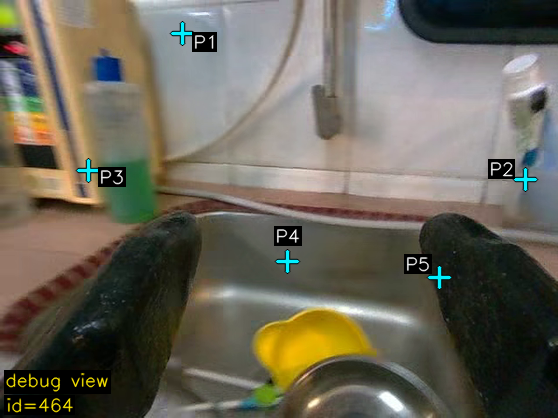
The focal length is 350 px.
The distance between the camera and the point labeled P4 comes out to 19.8 inches.
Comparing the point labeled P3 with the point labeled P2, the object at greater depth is the point labeled P3.
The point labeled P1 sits 20.7 inches from the camera.
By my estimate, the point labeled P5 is 3.6 inches from the camera.
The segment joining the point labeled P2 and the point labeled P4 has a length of 12.0 inches.
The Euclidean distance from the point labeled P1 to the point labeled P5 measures 21.6 inches.
